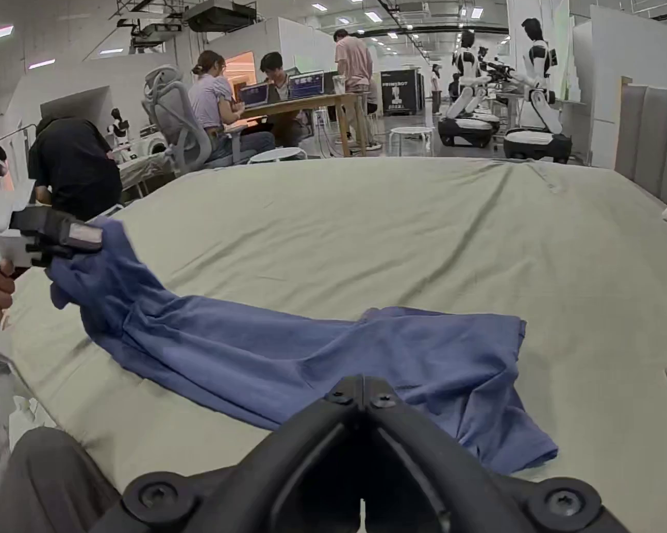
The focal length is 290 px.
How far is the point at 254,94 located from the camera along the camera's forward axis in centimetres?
211.9

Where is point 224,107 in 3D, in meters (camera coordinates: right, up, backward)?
(-0.774, 1.065, -1.737)

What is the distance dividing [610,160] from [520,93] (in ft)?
4.39

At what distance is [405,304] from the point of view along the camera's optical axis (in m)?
0.35

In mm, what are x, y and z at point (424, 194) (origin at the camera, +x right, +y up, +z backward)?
(217, 172, -661)

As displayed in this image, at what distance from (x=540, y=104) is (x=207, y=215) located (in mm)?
3022

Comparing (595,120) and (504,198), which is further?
(595,120)

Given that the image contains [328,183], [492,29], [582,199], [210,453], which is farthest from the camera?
[492,29]

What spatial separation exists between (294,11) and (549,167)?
26.426 feet

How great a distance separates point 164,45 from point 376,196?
8.37 meters

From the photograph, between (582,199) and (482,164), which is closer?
(582,199)

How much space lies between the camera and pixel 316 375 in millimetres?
256

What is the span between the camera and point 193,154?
1.71 m

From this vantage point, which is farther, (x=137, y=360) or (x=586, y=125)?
(x=586, y=125)

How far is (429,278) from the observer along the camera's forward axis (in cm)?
38.8

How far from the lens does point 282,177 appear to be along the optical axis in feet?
3.16

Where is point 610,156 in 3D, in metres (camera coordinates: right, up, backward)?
(2.733, 1.071, -1.876)

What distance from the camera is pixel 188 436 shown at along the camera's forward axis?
0.23 meters

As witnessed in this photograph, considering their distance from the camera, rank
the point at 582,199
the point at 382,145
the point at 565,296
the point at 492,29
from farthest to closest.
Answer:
1. the point at 492,29
2. the point at 382,145
3. the point at 582,199
4. the point at 565,296

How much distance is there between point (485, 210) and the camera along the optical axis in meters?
0.55

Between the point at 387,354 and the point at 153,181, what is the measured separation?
254.0cm

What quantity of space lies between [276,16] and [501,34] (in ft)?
18.55

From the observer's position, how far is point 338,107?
1847mm
